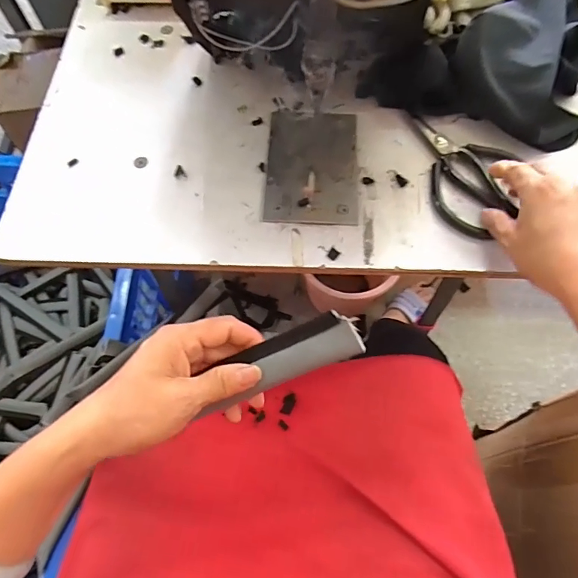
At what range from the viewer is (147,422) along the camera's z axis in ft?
0.871

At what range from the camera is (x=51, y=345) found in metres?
0.875

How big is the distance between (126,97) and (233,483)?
442 mm

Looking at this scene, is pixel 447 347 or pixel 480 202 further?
pixel 447 347

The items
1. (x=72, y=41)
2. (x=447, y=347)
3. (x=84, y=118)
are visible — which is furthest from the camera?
(x=447, y=347)

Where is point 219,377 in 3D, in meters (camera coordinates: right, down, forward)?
(-0.048, 0.062, 0.296)

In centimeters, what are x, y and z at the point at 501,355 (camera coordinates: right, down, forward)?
(52.2, 16.3, 104.1)

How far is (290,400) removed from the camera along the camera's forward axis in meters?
0.494

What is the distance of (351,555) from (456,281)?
39.5 centimetres

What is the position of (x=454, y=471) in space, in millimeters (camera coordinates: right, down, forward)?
(156, 172, 400)

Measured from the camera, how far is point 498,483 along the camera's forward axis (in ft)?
2.100

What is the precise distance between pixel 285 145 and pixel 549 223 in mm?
257

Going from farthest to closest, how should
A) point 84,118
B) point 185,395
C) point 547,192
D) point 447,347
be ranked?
point 447,347, point 84,118, point 547,192, point 185,395

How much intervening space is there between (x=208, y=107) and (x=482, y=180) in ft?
0.987

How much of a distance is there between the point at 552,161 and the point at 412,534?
1.270ft

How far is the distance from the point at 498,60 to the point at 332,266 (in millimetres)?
267

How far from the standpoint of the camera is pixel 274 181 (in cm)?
42.8

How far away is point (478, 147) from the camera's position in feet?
1.420

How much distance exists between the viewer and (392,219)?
412mm

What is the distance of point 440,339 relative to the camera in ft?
3.395

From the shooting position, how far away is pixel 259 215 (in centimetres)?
41.4

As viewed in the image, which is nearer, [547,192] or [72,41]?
[547,192]
